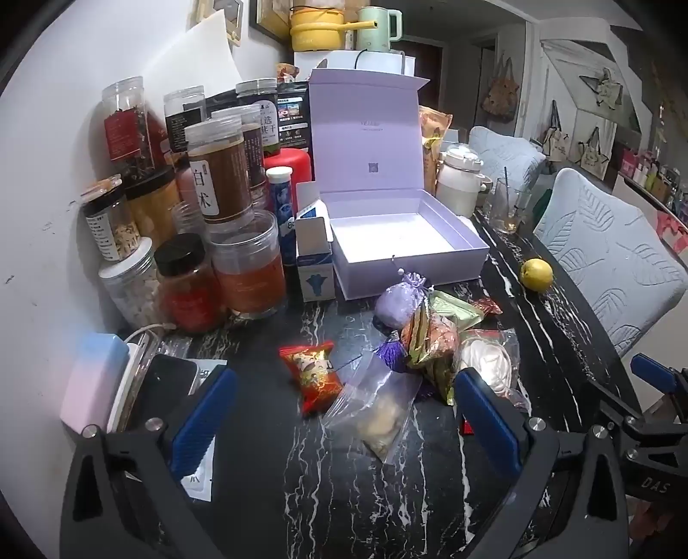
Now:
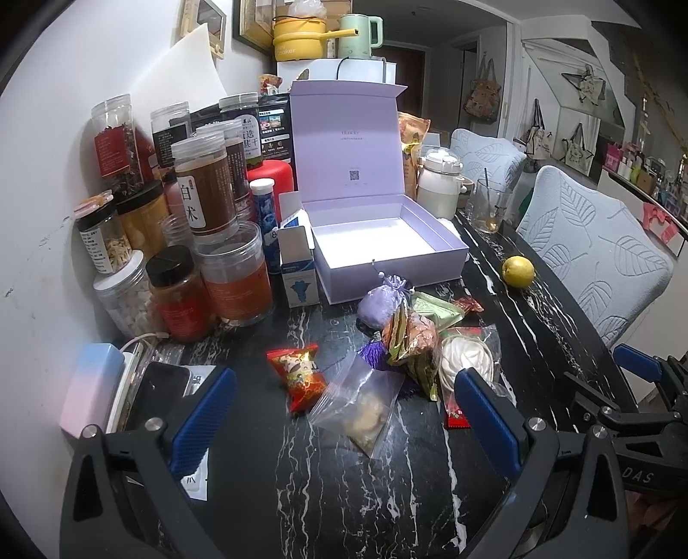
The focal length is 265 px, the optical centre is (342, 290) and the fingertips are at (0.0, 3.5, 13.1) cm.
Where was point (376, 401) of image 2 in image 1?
[393, 404]
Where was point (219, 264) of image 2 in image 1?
[232, 254]
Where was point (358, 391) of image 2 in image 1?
[375, 394]
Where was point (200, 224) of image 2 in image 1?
[213, 212]
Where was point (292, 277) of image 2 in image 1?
[308, 270]
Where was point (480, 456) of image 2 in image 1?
[485, 459]
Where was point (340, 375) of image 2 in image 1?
[356, 376]
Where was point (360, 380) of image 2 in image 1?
[377, 382]
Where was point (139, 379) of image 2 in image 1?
[144, 372]
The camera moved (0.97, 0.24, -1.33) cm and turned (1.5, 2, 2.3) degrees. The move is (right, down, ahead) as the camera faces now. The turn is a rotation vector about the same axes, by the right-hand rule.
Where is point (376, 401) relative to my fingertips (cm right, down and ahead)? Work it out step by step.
Same point in image 1: (393, 404)
Lens distortion: too large to triangulate
Estimated depth ≈ 22.3 cm
Right of the camera ≈ 3.1 cm
Down from the camera ≈ 10.0 cm
Offset = (right, down, depth) − fingertips = (3.1, 10.0, 22.3) − (0.0, 3.5, 13.1) = (3.1, 6.5, 9.2) cm
Between the fingers? no
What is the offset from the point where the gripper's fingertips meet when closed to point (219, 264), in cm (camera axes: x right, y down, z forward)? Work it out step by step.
Same point in image 1: (232, 254)
Lens distortion: small
Corrected for the turn = (232, 254) rotated by (-1.5, -2, -2.3) degrees = (220, 265)
Shift in x = 220 − 219 = 1 px, too small to triangulate
Estimated depth ≈ 26.0 cm
Right of the camera ≈ -13.1 cm
Down from the camera ≈ -2.8 cm
Offset = (right, down, depth) − fingertips = (-13.1, -2.8, 26.0) − (0.0, 3.5, 13.1) = (-13.1, -6.3, 12.9) cm
Between the fingers? no
